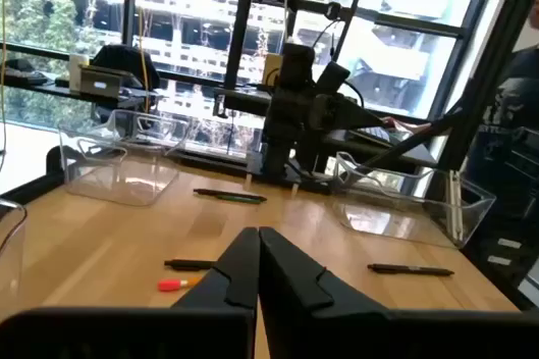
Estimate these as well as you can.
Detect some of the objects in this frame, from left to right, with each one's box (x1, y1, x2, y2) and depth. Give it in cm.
clear plastic bin: [59, 110, 190, 206], 56.0 cm
black office chair: [91, 45, 160, 123], 226.5 cm
orange marker: [158, 277, 201, 292], 38.8 cm
black pen: [164, 259, 214, 271], 42.8 cm
clear plastic bin: [331, 153, 495, 249], 66.3 cm
black pen: [368, 264, 454, 276], 50.8 cm

